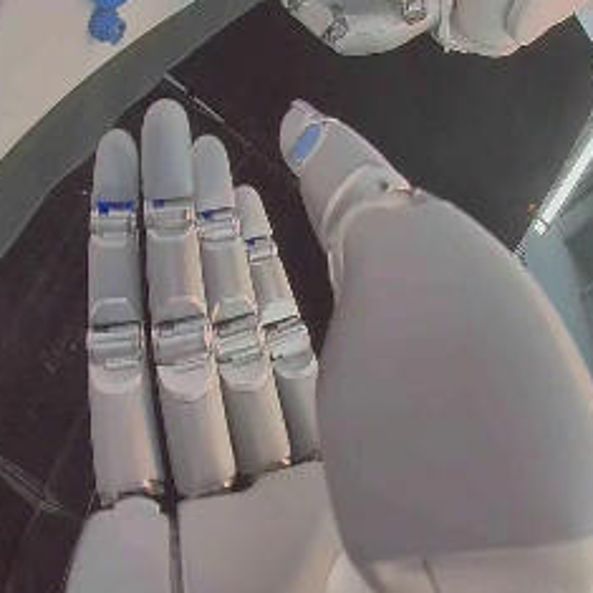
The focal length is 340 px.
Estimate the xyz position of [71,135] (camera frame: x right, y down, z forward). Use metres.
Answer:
(-0.195, -0.103, 0.246)

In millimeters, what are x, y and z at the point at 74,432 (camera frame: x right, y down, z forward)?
(-466, 230, 622)

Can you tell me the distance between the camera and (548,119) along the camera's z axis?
0.857 metres

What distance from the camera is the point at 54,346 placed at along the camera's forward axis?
2.089 ft

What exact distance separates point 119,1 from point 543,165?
4.042 ft

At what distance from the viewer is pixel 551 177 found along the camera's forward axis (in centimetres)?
92.9

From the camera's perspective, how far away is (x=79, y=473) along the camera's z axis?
60.8cm

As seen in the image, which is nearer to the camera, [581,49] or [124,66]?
[124,66]

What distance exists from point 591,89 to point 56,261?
1625 millimetres

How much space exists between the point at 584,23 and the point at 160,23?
1255 mm

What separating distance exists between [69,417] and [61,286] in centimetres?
21.7

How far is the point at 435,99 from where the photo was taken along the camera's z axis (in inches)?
35.11

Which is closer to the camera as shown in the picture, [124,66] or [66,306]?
[124,66]

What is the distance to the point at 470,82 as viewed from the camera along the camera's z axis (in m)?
0.850

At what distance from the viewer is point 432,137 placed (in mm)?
943

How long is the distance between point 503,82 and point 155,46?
1.001 metres

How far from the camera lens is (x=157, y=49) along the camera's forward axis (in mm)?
314

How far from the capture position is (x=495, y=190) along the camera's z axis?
3.214 feet

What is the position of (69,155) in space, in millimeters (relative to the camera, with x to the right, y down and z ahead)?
(-204, -93, 258)

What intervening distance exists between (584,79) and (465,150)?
509 millimetres
